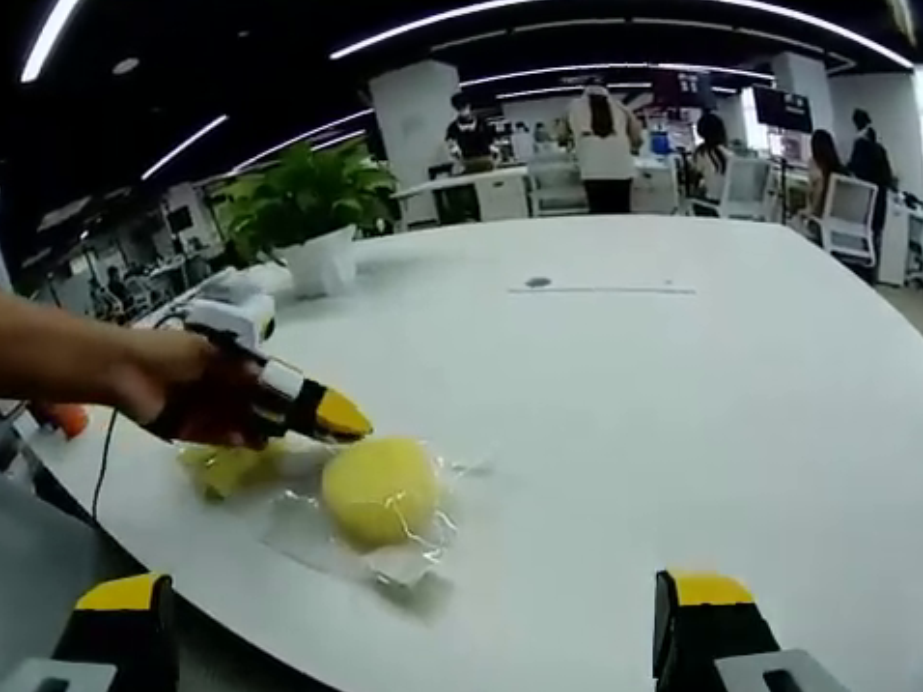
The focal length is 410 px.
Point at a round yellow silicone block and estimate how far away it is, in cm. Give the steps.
Pixel: (379, 486)
Edge pixels: (329, 509), (433, 474)
Size in the image = √((433 - 329)² + (509 - 474)²) = 110 px
Physical size ≈ 7.6 cm
Depth = focal length · physical size / size in the image = 410 · 7.6 / 110 = 28.3 cm
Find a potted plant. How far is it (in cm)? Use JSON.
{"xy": [298, 213], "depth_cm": 70.8}
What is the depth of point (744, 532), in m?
0.19
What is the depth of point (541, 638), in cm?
18.5
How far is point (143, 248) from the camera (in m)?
4.74
